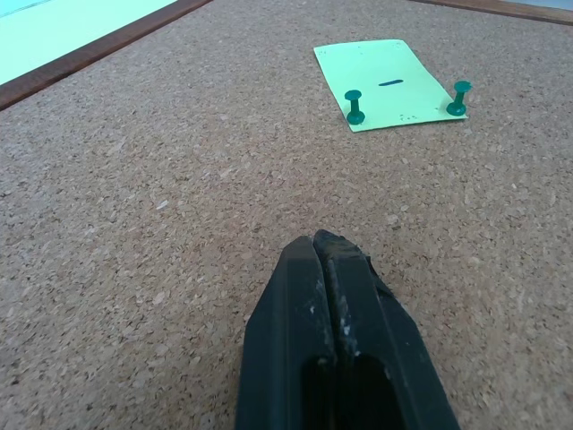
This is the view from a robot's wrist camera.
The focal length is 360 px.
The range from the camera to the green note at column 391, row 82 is 17cm.
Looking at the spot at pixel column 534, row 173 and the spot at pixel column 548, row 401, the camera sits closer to the spot at pixel column 548, row 401.
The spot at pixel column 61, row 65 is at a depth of 19cm.
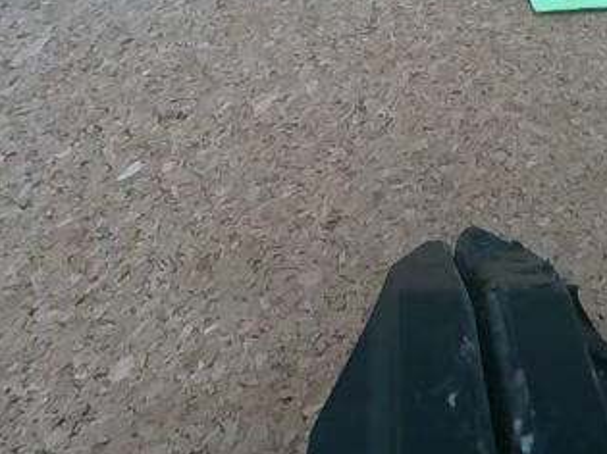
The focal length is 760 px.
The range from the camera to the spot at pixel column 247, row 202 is 12cm.
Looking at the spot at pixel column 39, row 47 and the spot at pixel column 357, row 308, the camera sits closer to the spot at pixel column 357, row 308.
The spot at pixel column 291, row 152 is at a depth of 13cm.
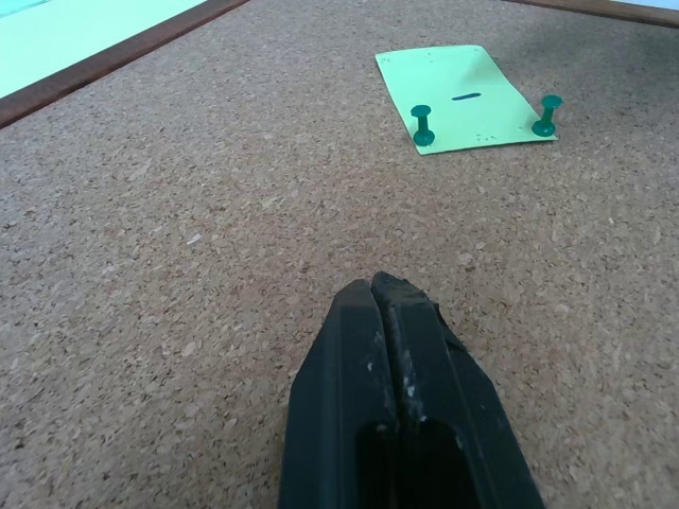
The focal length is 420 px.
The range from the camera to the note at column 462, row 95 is 17cm.
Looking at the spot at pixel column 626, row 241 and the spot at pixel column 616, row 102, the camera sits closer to the spot at pixel column 626, row 241.
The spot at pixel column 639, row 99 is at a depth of 17cm.
